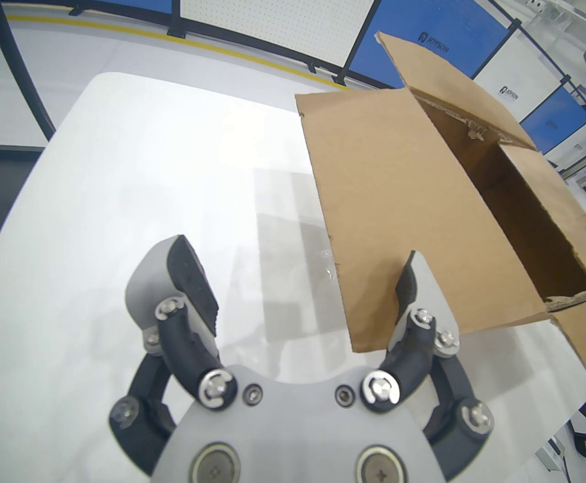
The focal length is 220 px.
Roughly how far is the spot at [60, 161] from the spot at [197, 230] in the actual scene? Answer in millimeters.
=> 167mm.
Check if the spot at [60, 161] is closer to camera than the spot at [421, 223]. (yes/no)
=> No.
How far from the camera would you say the spot at [197, 230] is? Answer in millimeters.
=> 239mm.
Report the point-to-point distance between the spot at [421, 223] and the spot at [445, 212]. Answer in millimeters.
=> 22mm.
Camera-wise, the spot at [445, 212] or the spot at [186, 86], which is closer?
=> The spot at [445, 212].
depth from camera for the spot at [324, 344]
Answer in millimeters.
=> 226mm.
How far is the spot at [296, 147] from where the picture was taken? Answer in millimeters.
=> 366mm.
